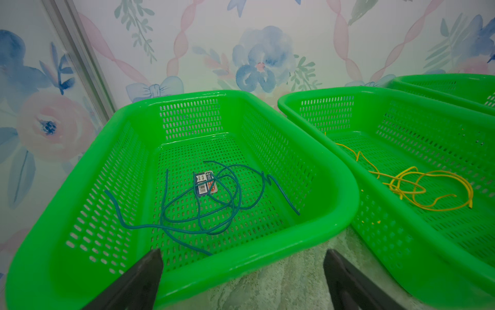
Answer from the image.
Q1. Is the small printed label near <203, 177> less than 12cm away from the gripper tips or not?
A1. no

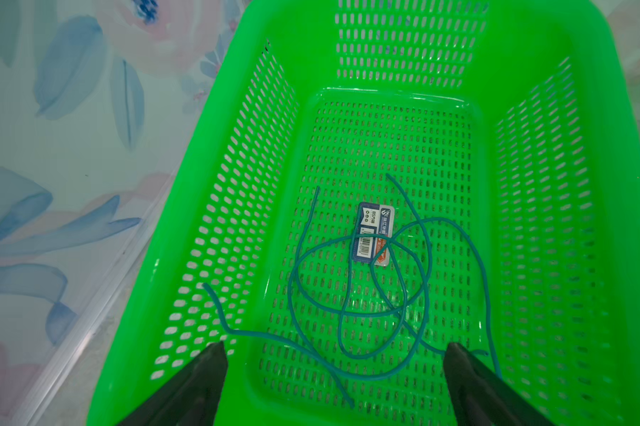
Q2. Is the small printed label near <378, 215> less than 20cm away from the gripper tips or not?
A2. yes

